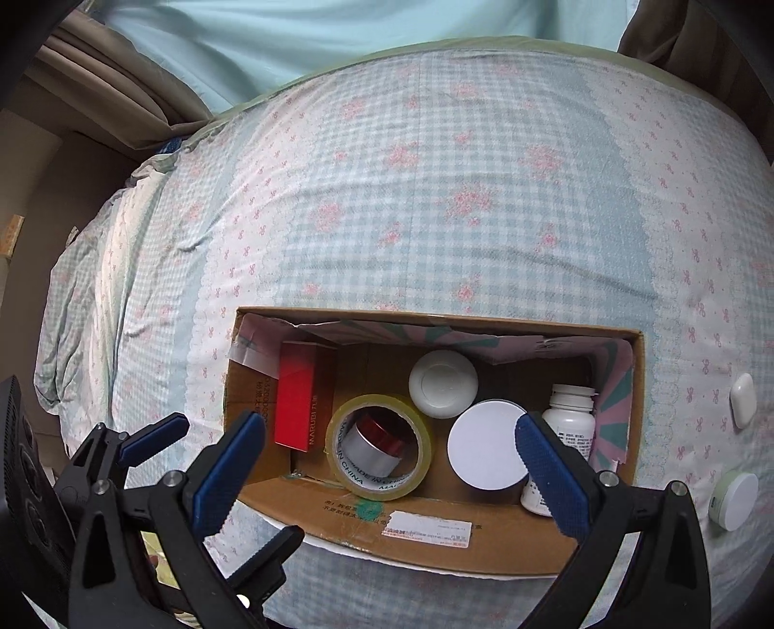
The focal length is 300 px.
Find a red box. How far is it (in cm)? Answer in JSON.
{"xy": [307, 366], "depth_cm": 26.9}
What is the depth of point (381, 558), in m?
0.162
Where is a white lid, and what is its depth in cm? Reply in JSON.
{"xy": [441, 381], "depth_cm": 22.3}
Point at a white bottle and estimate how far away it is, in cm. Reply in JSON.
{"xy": [571, 418], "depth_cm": 18.8}
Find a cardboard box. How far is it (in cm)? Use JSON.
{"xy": [512, 542], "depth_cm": 16.2}
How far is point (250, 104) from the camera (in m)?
0.483
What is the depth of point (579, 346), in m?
0.181
